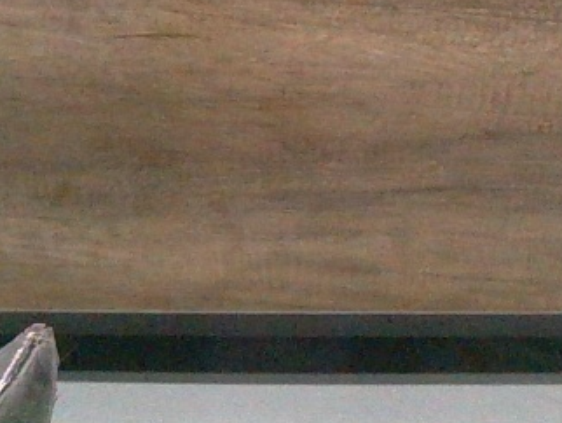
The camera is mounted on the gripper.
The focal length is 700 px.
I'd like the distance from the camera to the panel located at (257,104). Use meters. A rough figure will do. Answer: Along the camera's viewing axis, the panel located at (257,104) is 0.59m out.
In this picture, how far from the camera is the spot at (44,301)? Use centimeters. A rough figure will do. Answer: The distance from the camera to the spot at (44,301) is 71cm.
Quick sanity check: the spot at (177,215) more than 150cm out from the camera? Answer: no
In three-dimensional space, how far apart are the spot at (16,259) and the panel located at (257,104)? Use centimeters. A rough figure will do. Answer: The direct distance between the spot at (16,259) and the panel located at (257,104) works out to 29cm.
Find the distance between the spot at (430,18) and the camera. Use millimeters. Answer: The estimated depth of the spot at (430,18) from the camera is 548mm.
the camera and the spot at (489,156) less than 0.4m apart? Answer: no
